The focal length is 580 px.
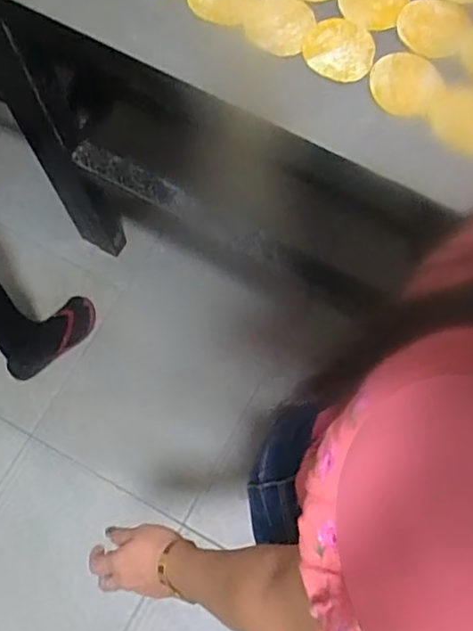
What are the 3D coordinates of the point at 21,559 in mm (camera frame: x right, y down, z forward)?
(-447, 507, 1209)

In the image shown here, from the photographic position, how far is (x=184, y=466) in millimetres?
1291

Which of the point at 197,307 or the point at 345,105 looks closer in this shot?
the point at 345,105

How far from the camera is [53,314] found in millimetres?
1336

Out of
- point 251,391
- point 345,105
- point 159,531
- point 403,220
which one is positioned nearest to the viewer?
point 159,531

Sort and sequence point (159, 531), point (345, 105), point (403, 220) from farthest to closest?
point (403, 220), point (345, 105), point (159, 531)

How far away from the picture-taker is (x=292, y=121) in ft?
2.044

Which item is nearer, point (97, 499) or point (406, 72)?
point (406, 72)

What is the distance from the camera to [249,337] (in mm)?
1436

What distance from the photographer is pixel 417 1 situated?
0.658m

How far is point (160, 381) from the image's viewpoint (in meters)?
1.382

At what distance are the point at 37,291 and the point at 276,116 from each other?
2.944 feet

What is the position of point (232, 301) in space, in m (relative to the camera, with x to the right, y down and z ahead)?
(-0.009, -0.034, 1.457)

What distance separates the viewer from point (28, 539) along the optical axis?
1.221 meters

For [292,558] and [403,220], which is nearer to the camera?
[292,558]

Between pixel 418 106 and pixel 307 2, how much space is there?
0.179 meters

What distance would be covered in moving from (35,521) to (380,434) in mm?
1184

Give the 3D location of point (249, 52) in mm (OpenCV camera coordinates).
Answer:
(15, -292, 648)

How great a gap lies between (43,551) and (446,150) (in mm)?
1095

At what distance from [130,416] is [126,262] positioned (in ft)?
1.248

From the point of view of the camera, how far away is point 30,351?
1.311 m

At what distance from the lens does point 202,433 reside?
1342mm

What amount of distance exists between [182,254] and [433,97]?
0.911 metres
